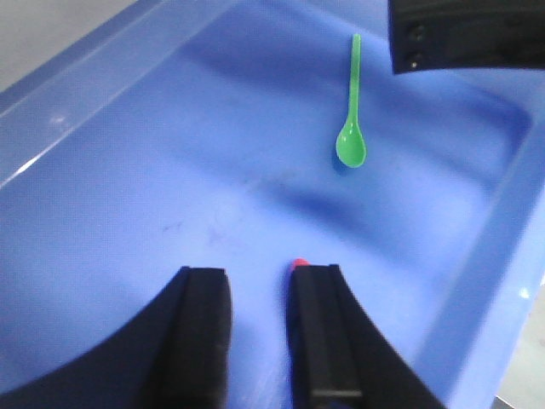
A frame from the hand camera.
pixel (447, 374) or pixel (479, 233) nearer to camera
Answer: Looking at pixel (447, 374) and pixel (479, 233), what sits nearer the lens is pixel (447, 374).
how far between pixel (228, 130) and pixel (273, 23)
Roughly is fine.
Answer: Pixel (228, 130) and pixel (273, 23) are 10 cm apart.
I'd like the distance from the camera to pixel (478, 230). Roughly is fine.
Answer: The camera is separated from pixel (478, 230) by 22 cm.
checking depth order, pixel (273, 23) or pixel (228, 130) nearer the camera?
Answer: In this photo, of pixel (273, 23) and pixel (228, 130), the one closer to the camera is pixel (228, 130).
From this vantage point, how far off is pixel (129, 25)? Roughly is fine.
Answer: Looking through the camera, pixel (129, 25) is about 26 cm away.
Report the point-to-point distance between pixel (479, 233) and pixel (447, 374). Roughly is fine.
Answer: distance from pixel (479, 233) to pixel (447, 374) is roughly 8 cm
